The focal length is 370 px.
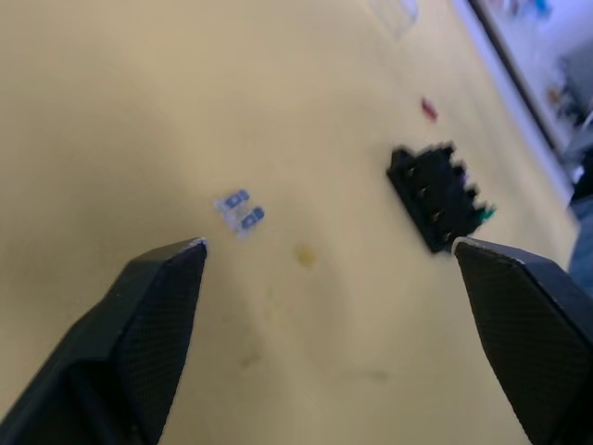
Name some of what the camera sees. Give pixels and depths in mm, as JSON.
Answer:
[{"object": "grey fuse", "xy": [241, 210], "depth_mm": 143}]

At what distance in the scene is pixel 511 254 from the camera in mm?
77

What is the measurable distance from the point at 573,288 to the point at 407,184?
0.169 metres

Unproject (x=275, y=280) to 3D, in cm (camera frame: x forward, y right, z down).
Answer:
(14.2, -0.8, 2.3)

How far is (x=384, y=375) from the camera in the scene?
16.0 centimetres

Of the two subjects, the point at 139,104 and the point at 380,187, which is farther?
the point at 380,187

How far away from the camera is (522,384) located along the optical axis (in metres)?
0.071

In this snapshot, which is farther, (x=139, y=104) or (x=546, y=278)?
(x=139, y=104)

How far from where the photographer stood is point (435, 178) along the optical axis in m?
0.227

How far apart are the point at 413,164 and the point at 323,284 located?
0.366 ft

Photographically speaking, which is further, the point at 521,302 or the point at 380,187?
the point at 380,187

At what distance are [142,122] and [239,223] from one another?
5.0 centimetres

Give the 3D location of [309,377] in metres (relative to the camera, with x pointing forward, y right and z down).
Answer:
(0.135, 0.005, 0.058)

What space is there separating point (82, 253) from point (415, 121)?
0.856 ft

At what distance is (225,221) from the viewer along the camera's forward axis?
13.6 cm

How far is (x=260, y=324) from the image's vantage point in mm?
130

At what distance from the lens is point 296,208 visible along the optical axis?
0.165 metres

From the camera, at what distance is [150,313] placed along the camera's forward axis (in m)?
0.065
